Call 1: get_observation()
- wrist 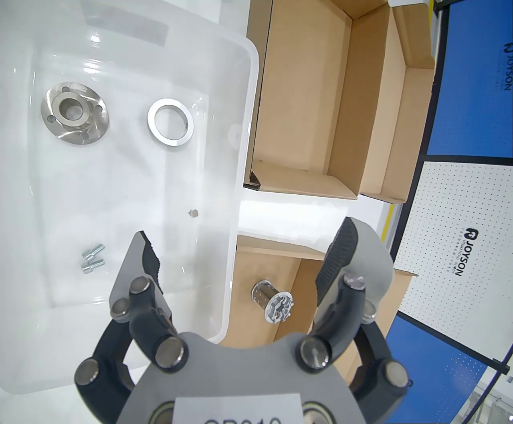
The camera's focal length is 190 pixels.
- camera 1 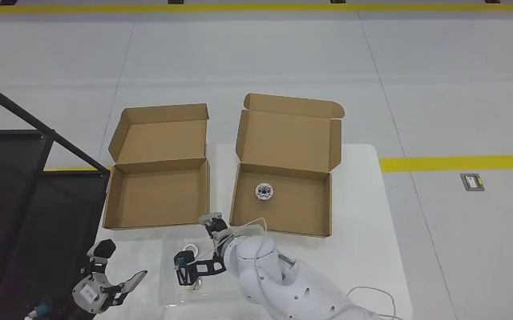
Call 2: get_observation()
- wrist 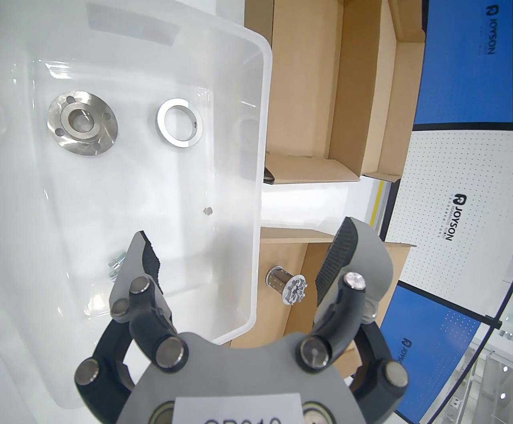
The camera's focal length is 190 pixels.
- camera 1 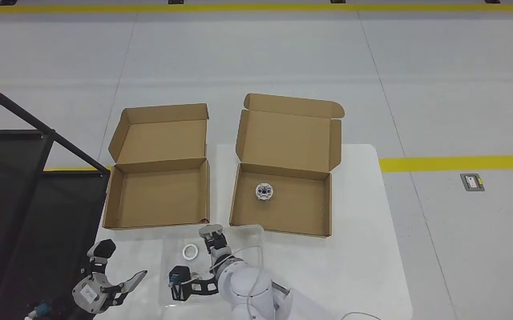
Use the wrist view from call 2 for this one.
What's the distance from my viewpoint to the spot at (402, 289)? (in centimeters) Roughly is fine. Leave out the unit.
165
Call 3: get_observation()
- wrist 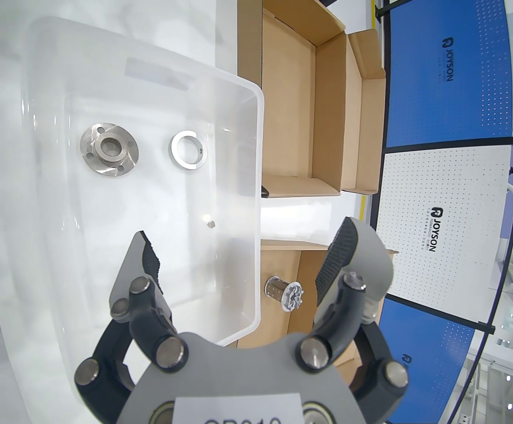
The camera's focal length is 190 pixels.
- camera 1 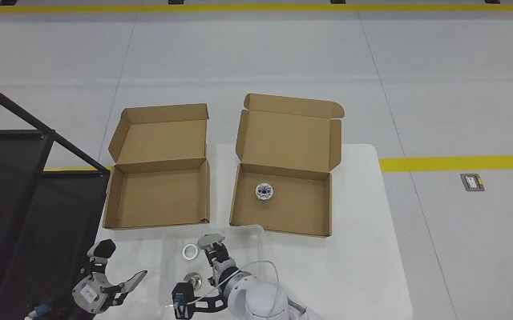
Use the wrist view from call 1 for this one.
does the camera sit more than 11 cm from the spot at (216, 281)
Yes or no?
Yes.
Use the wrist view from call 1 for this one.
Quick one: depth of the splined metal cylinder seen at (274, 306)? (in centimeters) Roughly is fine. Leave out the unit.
30
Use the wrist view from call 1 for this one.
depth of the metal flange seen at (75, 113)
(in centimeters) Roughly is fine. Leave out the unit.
18
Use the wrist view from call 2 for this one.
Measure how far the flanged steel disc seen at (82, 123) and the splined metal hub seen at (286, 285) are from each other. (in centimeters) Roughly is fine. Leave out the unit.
34
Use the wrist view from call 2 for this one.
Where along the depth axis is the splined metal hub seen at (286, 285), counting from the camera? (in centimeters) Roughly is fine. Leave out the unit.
32
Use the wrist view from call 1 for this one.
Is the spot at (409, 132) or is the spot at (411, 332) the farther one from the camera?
spot at (411, 332)
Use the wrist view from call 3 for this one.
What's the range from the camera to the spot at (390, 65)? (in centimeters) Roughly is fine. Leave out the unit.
177
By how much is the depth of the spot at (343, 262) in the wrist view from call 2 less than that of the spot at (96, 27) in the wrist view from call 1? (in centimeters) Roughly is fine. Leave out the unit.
6
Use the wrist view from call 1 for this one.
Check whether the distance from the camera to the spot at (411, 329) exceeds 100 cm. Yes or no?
Yes.
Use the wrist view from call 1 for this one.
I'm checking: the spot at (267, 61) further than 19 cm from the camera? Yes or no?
Yes.
